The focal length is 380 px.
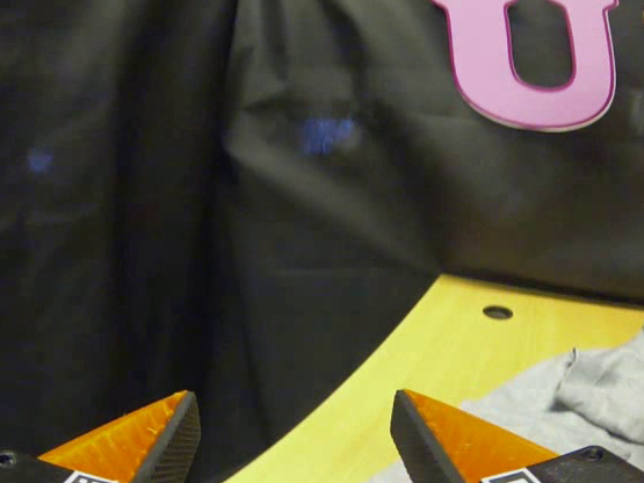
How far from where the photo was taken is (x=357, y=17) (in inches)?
22.11

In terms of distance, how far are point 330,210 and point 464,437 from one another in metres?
0.606

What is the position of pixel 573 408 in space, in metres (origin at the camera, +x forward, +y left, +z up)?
(0.308, -0.289, -0.212)

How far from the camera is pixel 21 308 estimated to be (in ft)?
1.018

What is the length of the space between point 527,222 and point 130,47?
0.692m

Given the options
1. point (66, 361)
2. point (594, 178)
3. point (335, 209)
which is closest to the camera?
point (66, 361)

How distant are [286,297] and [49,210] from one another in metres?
0.482

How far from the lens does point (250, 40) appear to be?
1.946 feet

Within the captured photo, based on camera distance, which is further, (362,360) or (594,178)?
(362,360)

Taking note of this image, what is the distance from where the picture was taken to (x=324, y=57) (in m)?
0.603

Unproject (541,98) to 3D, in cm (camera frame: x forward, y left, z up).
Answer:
(49.3, -36.7, 26.4)

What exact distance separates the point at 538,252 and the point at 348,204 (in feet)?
1.218

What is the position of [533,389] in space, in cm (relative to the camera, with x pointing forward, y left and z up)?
(37.0, -26.3, -20.5)

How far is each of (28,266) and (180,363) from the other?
33.4cm

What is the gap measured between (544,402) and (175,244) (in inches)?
22.38

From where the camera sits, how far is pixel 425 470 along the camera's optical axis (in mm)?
94

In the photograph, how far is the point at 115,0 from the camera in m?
0.326

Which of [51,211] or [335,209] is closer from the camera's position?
[51,211]

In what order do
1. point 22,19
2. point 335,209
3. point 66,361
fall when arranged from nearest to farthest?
point 22,19
point 66,361
point 335,209

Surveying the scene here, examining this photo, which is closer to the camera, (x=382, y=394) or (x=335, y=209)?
(x=382, y=394)

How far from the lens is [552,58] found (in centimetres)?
45.9

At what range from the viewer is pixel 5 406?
27.5 centimetres

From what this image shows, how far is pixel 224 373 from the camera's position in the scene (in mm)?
701
